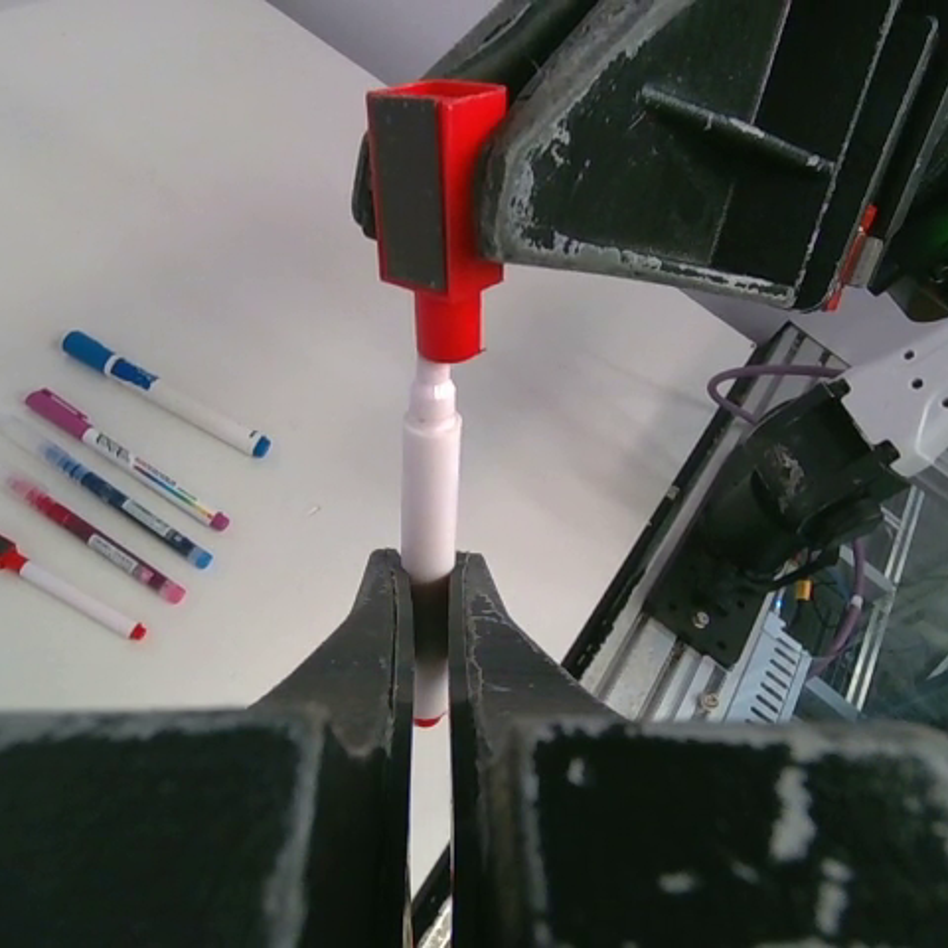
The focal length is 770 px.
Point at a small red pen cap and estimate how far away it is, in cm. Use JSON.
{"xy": [431, 127], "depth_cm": 8.2}
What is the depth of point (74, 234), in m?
0.540
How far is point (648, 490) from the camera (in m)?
0.578
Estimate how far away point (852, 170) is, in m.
0.129
